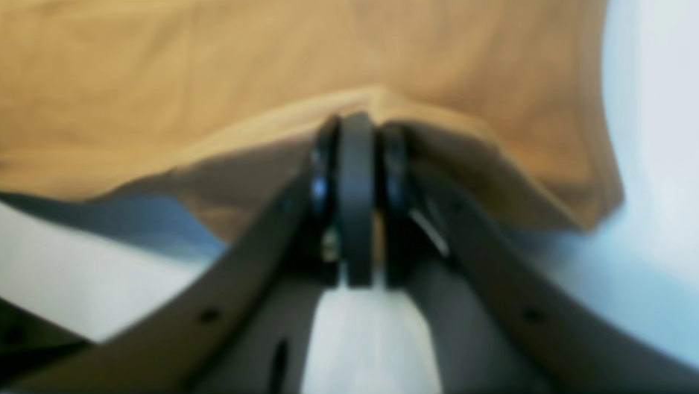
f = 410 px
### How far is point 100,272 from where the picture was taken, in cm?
33.0 centimetres.

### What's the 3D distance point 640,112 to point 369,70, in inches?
5.2 inches.

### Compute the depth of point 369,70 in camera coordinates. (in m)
0.224 metres.

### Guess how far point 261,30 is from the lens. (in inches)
10.1 inches.

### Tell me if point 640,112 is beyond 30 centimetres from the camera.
No.

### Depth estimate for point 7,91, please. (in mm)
415 millimetres.

